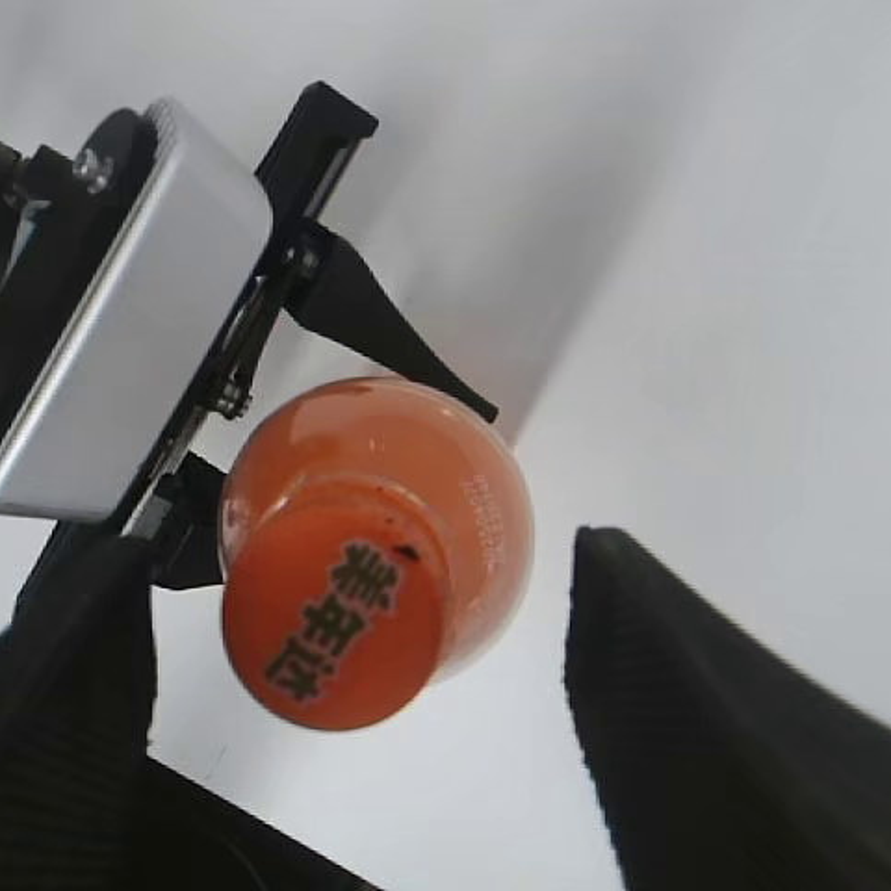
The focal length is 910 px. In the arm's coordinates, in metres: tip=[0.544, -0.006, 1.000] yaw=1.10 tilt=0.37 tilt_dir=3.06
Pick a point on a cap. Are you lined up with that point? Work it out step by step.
Cap: pixel (335, 607)
Where the gripper would land: (364, 602)
Gap right in the picture ≈ -0.003 m
Gap up in the picture ≈ 0.001 m
Picture right, in the arm's axes = (cos(yaw), sin(yaw)) = (cos(1.10), sin(1.10)) = (0.454, 0.891)
Picture up, in the arm's axes = (-sin(yaw), cos(yaw)) = (-0.891, 0.454)
Move = gap right × picture right + gap up × picture up = -0.003 × (0.454, 0.891) + 0.001 × (-0.891, 0.454) = (-0.002, -0.002) m
New position = tip + move = (0.544, -0.006) + (-0.002, -0.002) = (0.542, -0.008) m
Distance to move = √((-0.002)² + (-0.002)²) = 0.003 m
Lined up (within 0.02 m)? 0.003 < 0.02, so yes
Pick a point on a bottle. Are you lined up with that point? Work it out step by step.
Bottle: pixel (379, 528)
Where the gripper would land: (364, 602)
Gap right in the picture ≈ 0.002 m
Gap up in the picture ≈ 0.011 m
Picture right, in the arm's axes = (cos(yaw), sin(yaw)) = (cos(1.10), sin(1.10)) = (0.454, 0.891)
Picture up, in the arm's axes = (-sin(yaw), cos(yaw)) = (-0.891, 0.454)
Move = gap right × picture right + gap up × picture up = 0.002 × (0.454, 0.891) + 0.011 × (-0.891, 0.454) = (-0.009, 0.007) m
New position = tip + move = (0.544, -0.006) + (-0.009, 0.007) = (0.535, 0.001) m
Distance to move = √((-0.009)² + 0.007²) = 0.011 m
Lined up (within 0.02 m)? 0.011 < 0.02, so yes
